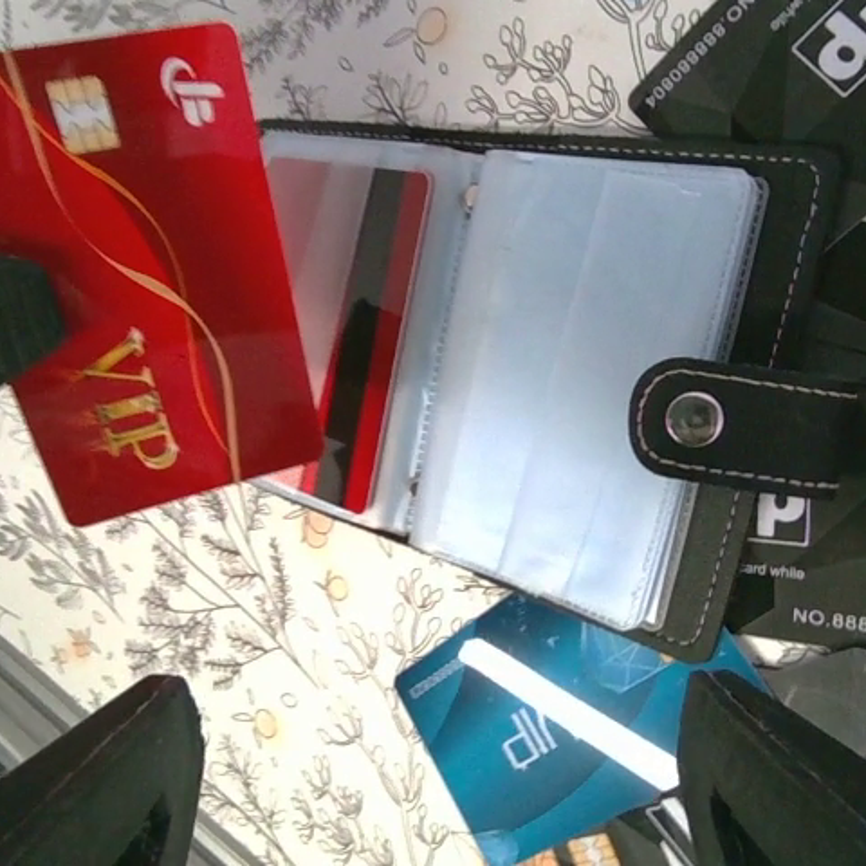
Would the NumPy slice img[:, :img.shape[1] // 2] include the black VIP card @ (861, 76)?
a: yes
b: no
Answer: b
Ranked by vertical place in the image, with rank 1 nearest the top edge, which of the black VIP card @ (861, 76) or the large blue VIP card @ (543, 702) has the lower-numbered rank?
a: the black VIP card
b: the large blue VIP card
Answer: a
To start with the rightmost of the two items in the image, which should the arm pick up, the black VIP card @ (861, 76) or the large blue VIP card @ (543, 702)?
a: the black VIP card
b: the large blue VIP card
Answer: a
